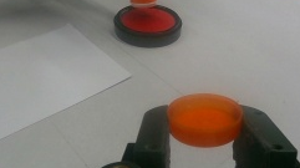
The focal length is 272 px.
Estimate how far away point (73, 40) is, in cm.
25.8
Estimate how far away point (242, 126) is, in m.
0.083
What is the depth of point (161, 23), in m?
0.270
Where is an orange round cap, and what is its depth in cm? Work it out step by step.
Pixel: (204, 117)
Edge pixels: (169, 120), (242, 120)
Apparent size = 242 − 169 = 73 px
Real size ≈ 2.2 cm
Depth = focal length × real size / apparent size = 272 × 2.2 / 73 = 8.2 cm
